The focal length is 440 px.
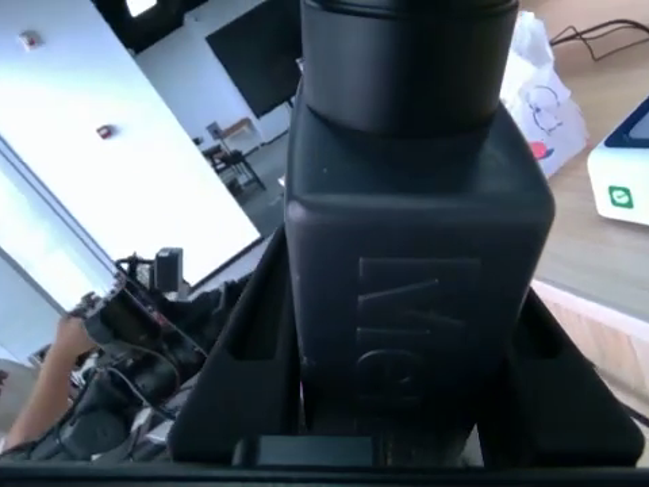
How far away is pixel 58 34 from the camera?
2.671 m

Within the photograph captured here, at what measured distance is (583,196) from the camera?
0.383m

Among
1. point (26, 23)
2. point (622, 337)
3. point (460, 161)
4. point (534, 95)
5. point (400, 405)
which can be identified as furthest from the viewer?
point (26, 23)

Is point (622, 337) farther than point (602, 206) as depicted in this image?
No

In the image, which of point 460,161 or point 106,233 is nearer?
point 460,161

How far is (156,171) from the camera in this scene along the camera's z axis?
116.48 inches

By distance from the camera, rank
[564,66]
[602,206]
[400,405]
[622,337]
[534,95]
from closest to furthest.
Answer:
[400,405] → [622,337] → [602,206] → [534,95] → [564,66]

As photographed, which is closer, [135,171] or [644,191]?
[644,191]

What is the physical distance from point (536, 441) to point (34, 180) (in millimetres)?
3350

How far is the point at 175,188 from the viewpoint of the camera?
119.12 inches

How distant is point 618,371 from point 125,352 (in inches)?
16.33

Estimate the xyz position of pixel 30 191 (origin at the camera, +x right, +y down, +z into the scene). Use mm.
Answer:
(-1844, -327, 2853)

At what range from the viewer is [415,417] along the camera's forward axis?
0.082 metres

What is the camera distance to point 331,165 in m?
0.059

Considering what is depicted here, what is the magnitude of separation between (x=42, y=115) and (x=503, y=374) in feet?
10.760

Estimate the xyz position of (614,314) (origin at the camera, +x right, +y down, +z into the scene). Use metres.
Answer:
(0.181, 0.045, 0.268)

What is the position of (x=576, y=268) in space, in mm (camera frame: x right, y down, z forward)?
(185, 18, 317)

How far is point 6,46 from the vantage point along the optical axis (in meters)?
2.598

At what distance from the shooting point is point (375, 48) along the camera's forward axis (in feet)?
0.183

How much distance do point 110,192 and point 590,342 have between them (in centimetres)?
304.2

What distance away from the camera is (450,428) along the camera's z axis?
0.085 meters

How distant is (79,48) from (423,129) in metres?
3.256
